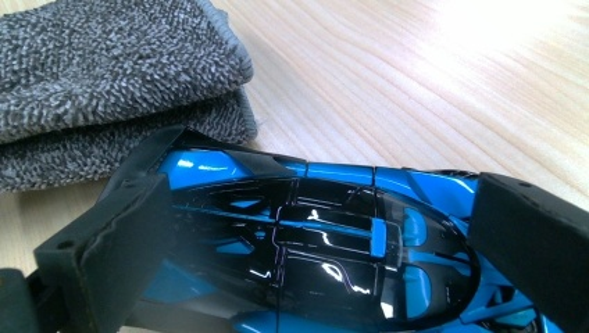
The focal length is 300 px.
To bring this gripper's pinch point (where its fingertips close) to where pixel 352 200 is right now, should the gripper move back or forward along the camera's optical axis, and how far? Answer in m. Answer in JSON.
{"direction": "back", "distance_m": 0.018}

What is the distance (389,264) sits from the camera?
84 mm

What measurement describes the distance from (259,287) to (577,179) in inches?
5.52

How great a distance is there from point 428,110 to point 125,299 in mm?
149

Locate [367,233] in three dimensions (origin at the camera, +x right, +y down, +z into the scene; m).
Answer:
(0.021, 0.019, 0.085)

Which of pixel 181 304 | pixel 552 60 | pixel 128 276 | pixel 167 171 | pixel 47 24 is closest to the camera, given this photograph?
pixel 128 276

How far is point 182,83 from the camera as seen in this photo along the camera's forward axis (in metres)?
0.111

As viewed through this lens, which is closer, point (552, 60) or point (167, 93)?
point (167, 93)

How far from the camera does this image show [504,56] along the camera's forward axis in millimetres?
172

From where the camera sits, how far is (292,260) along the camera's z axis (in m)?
0.084

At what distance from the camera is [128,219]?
6.2cm

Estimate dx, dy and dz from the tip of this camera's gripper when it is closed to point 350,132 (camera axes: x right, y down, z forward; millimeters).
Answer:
(19, -23, 36)

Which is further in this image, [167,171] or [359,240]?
[167,171]

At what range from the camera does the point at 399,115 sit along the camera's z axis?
153 millimetres

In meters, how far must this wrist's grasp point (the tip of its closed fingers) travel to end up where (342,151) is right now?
0.036

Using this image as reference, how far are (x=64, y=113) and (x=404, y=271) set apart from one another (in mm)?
126

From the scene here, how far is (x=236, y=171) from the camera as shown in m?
0.108

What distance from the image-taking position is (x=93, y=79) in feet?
0.366

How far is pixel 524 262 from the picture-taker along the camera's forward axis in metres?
0.068

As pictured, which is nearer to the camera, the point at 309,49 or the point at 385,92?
the point at 385,92

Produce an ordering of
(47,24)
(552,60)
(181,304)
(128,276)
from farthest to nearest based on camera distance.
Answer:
(552,60) > (47,24) > (181,304) > (128,276)

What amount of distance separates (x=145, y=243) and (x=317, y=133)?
9.9 cm

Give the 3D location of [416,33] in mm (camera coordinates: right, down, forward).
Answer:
(76, -83, 187)

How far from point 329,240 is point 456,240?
0.133ft

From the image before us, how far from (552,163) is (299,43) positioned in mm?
146

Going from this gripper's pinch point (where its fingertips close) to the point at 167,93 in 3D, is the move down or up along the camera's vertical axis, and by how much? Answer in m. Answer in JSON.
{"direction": "up", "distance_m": 0.033}

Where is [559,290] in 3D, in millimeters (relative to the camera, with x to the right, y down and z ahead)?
(54, 25, 61)
